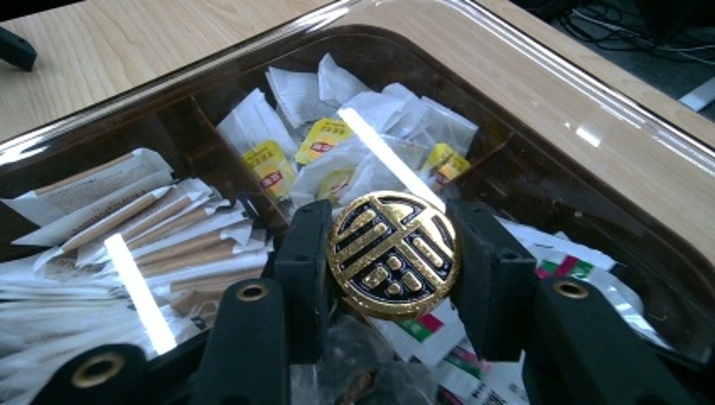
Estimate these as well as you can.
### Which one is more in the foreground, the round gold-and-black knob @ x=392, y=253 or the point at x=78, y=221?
The round gold-and-black knob @ x=392, y=253

